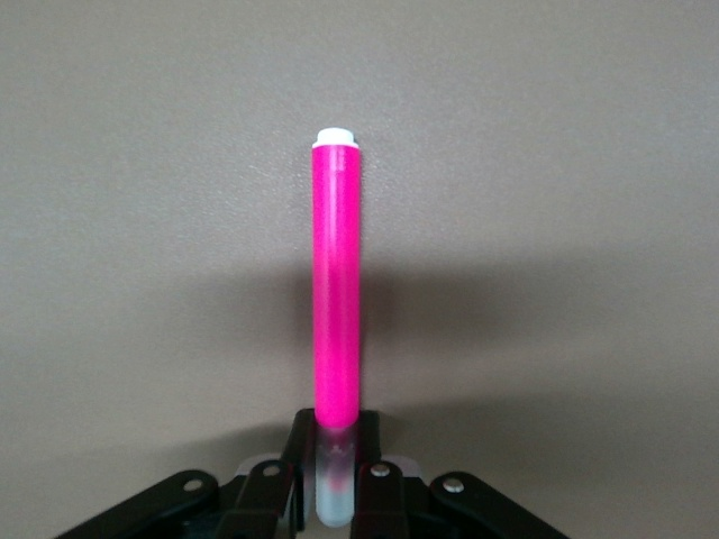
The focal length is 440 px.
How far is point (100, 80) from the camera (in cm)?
14.2
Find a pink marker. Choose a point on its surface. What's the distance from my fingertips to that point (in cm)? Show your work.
Where the fingertips would meet: at (335, 438), depth ≈ 16.4 cm
Pink marker: at (335, 152), depth ≈ 12.7 cm
Forward = object depth - fingertip depth = 12.7 - 16.4 = -3.7 cm
Right of the fingertips ≈ 0.2 cm
Down from the fingertips ≈ -9.8 cm
Total distance = sqrt(forward^2 + right^2 + down^2) = sqrt((-3.7)^2 + 0.2^2 + (-9.8)^2) = 10.5 cm
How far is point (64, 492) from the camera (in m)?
0.158
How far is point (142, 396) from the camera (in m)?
0.153
